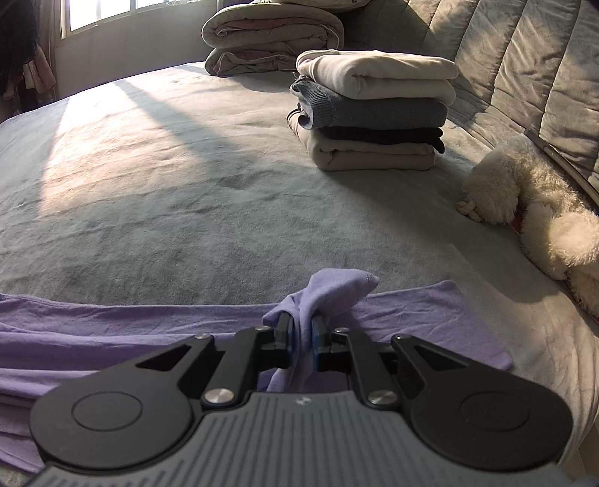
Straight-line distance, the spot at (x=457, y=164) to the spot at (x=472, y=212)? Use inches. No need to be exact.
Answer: 6 inches.
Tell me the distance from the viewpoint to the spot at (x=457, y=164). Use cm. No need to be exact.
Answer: 39 centimeters.
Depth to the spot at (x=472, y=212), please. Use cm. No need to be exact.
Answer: 29 centimeters.
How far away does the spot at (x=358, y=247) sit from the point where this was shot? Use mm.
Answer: 246 millimeters.
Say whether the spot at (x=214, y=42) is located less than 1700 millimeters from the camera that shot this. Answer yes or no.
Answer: Yes.
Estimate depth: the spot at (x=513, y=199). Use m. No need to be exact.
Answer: 0.27 meters.
